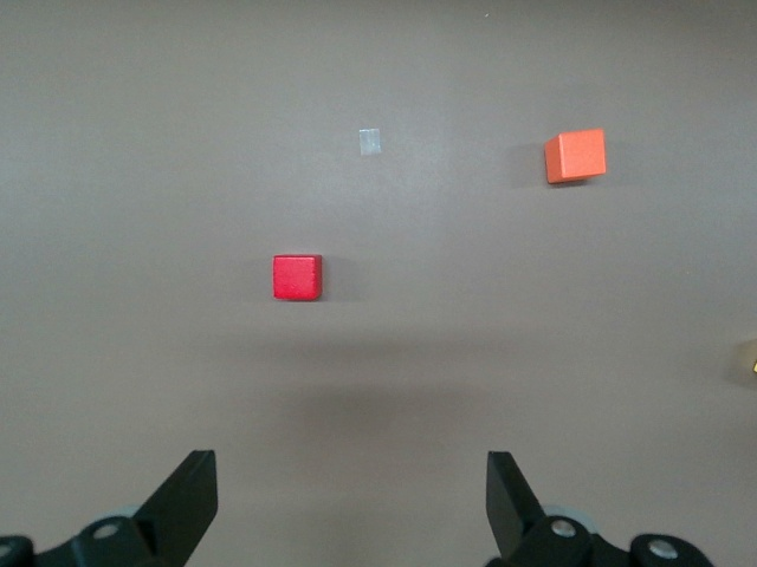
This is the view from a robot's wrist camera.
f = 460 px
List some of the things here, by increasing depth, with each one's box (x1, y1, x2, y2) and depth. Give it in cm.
orange cube: [544, 129, 607, 183], 50.2 cm
red cube: [272, 255, 322, 301], 52.1 cm

